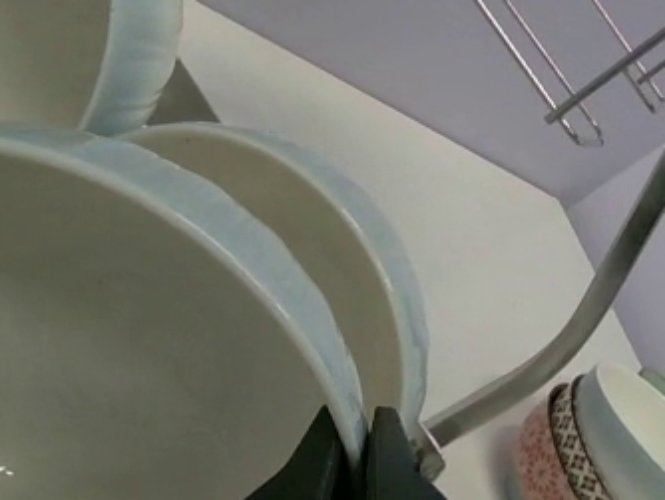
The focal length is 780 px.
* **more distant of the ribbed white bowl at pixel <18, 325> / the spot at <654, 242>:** the spot at <654, 242>
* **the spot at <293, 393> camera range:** 0.149 m
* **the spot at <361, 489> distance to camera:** 0.100 m
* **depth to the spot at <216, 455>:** 0.165 m
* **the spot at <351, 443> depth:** 0.121 m
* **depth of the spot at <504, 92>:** 0.718 m
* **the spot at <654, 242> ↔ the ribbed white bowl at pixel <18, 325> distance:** 0.830 m
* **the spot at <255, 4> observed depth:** 0.550 m
